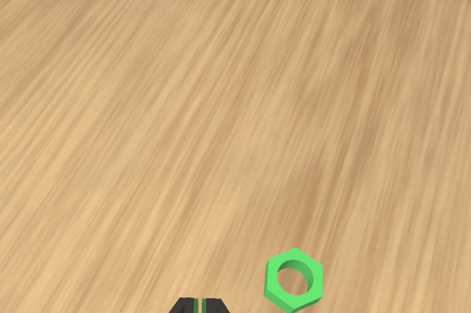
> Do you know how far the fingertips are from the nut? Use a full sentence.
From the fingertips, the distance to the nut comes to 5.6 cm.
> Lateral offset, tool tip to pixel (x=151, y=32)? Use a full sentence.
Relative to the jaws, the side-to-side position of pixel (x=151, y=32) is 2.8 cm to the left.
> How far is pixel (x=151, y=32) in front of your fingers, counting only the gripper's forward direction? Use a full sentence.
Pixel (x=151, y=32) lies ahead of the gripper tips, along the gripper axis, by 14.6 cm.
